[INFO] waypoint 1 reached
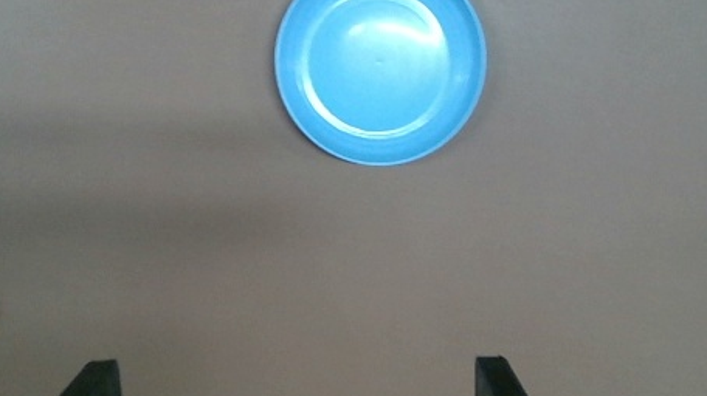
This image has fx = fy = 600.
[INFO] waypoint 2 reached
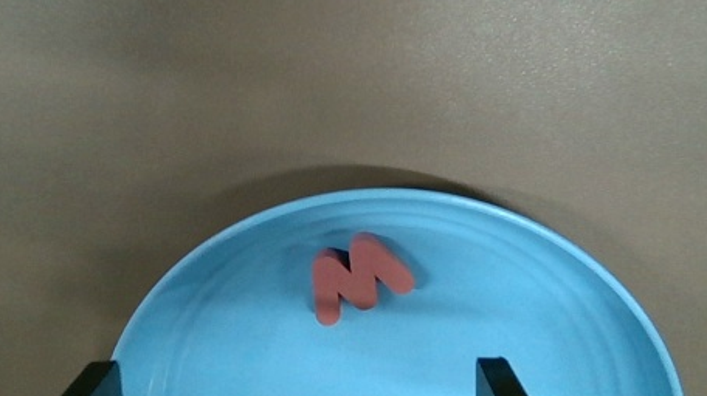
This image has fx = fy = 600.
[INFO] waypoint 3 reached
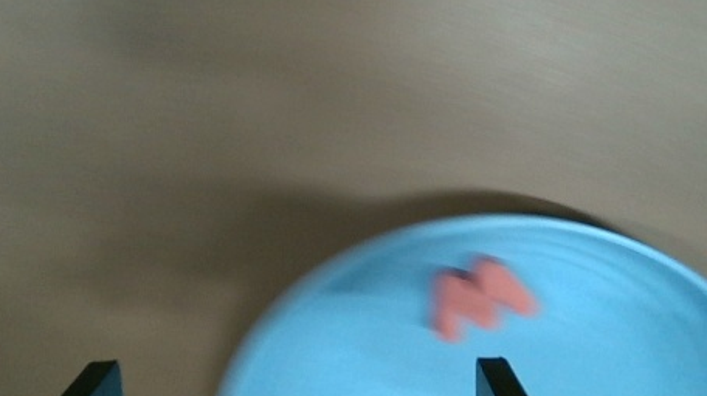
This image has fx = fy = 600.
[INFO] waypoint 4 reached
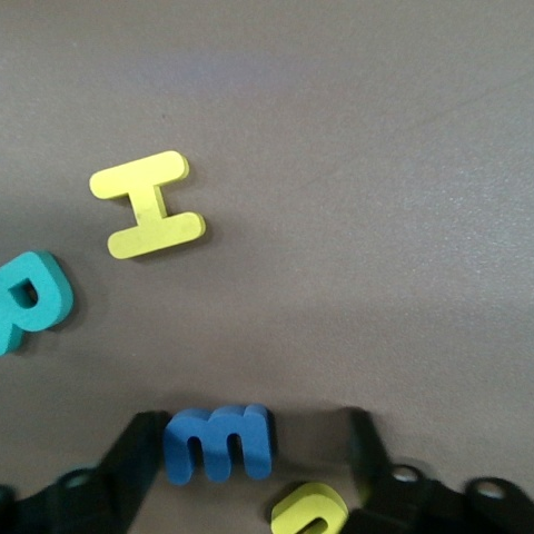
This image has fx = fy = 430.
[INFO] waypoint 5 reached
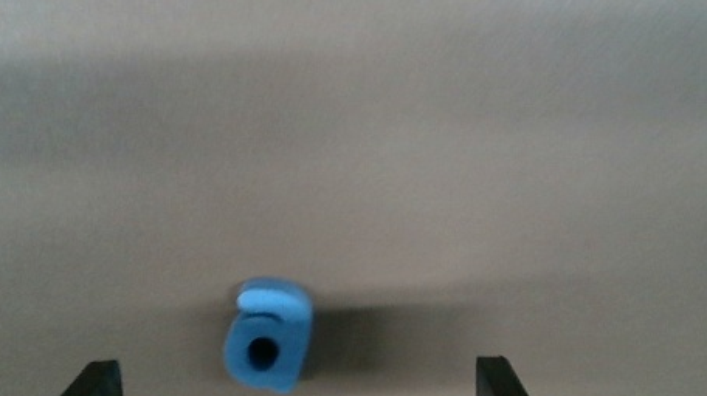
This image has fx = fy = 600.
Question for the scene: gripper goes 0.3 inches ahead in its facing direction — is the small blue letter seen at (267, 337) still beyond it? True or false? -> true
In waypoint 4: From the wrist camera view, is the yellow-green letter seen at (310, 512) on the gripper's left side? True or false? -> false
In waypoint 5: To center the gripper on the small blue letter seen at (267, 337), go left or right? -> left
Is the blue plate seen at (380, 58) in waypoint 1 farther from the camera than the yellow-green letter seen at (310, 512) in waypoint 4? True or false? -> true
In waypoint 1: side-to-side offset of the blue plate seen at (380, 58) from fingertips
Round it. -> right: 2 inches
